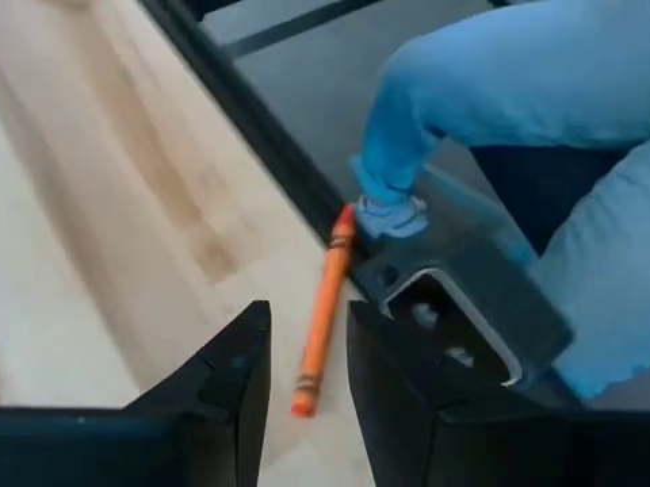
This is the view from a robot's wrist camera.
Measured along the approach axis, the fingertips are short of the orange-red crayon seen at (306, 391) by 3.9cm.
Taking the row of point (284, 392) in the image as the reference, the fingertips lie above it.
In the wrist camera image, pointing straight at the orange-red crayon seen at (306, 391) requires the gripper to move down.
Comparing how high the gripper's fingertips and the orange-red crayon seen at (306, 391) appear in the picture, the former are higher.
